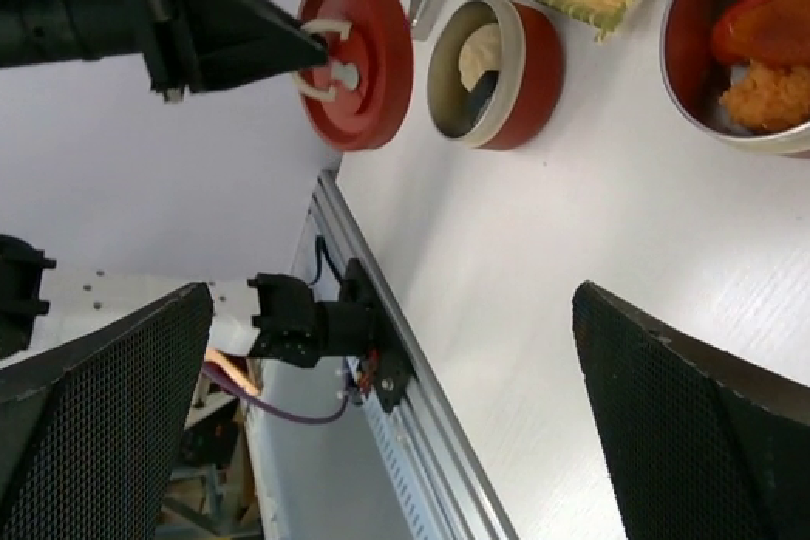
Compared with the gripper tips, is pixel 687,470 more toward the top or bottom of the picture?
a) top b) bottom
b) bottom
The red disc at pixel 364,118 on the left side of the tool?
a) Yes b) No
a) Yes
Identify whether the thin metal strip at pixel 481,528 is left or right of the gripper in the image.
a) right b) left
a) right
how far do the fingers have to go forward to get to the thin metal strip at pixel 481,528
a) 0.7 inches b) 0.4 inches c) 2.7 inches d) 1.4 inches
d) 1.4 inches
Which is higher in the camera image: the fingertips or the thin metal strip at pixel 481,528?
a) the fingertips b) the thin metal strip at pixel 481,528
a) the fingertips
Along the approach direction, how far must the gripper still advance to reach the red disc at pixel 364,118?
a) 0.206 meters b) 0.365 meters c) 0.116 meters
a) 0.206 meters
